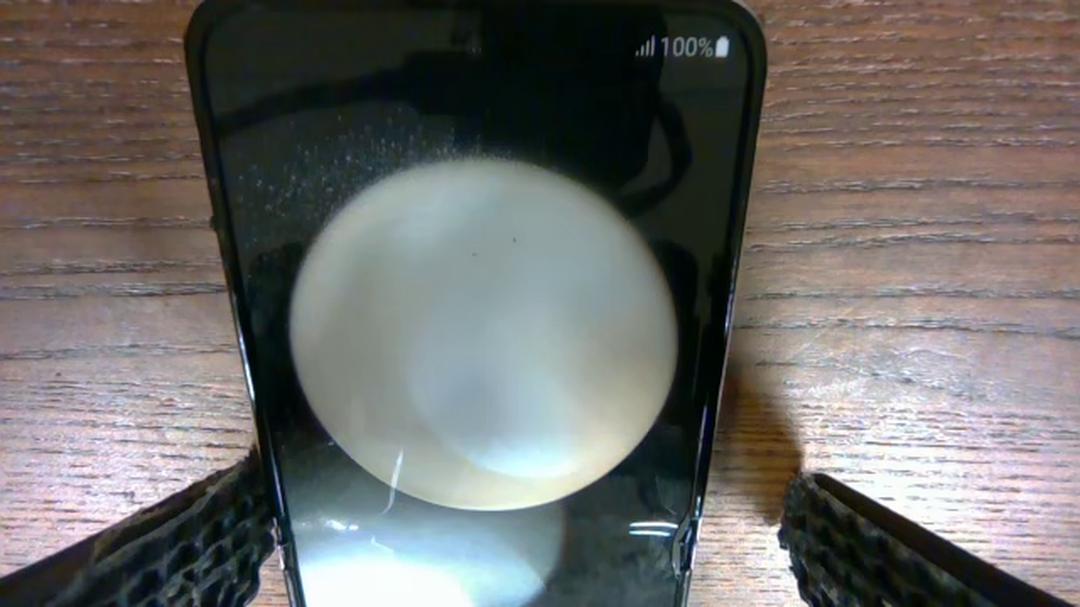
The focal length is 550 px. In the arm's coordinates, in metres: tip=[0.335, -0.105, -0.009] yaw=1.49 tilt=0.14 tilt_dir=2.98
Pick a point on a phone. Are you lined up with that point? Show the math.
Phone: pixel (594, 90)
Spot straight below the gripper: (535, 498)
Gap right in the picture ≈ 0.008 m
Gap up in the picture ≈ 0.067 m
Picture right, in the arm's axes = (cos(yaw), sin(yaw)) = (cos(1.49), sin(1.49)) = (0.081, 0.997)
Picture up, in the arm's axes = (-sin(yaw), cos(yaw)) = (-0.997, 0.081)
Move = gap right × picture right + gap up × picture up = 0.008 × (0.081, 0.997) + 0.067 × (-0.997, 0.081) = (-0.066, 0.013) m
New position = tip + move = (0.335, -0.105) + (-0.066, 0.013) = (0.269, -0.092) m
Length of the move = √((-0.066)² + 0.013²) = 0.067 m
Lined up (within 0.02 m)? 0.067 ≥ 0.02, so no
